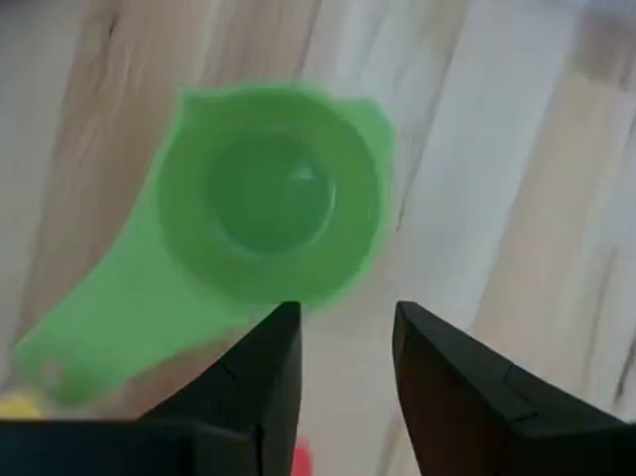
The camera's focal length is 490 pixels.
In the left-right direction, the green cup near (255, 229) is displaced from the claw by 3.0 centimeters to the left.
The fingertips would come level with the green cup near (255, 229) after a forward move of 7.6 centimeters.
